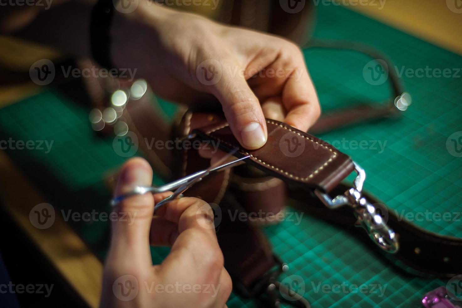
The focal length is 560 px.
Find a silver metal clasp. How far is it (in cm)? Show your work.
Location: (364, 212)
Endpoints: (318, 189), (397, 250)
Size in the image = √((397 - 318)² + (250 - 189)²) = 100 px
Real size ≈ 6.4 cm
Distance from the camera = focal length × real size / size in the image = 560 × 6.4 / 100 = 35.8 cm
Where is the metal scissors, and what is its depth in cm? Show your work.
Location: (179, 183)
Endpoints: (112, 205), (249, 156)
Size in the image = √((249 - 112)² + (205 - 156)²) = 145 px
Real size ≈ 9.0 cm
Distance from the camera = focal length × real size / size in the image = 560 × 9.0 / 145 = 34.8 cm
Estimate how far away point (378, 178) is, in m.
0.479
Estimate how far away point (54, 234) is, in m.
0.432
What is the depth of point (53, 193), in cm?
48.7
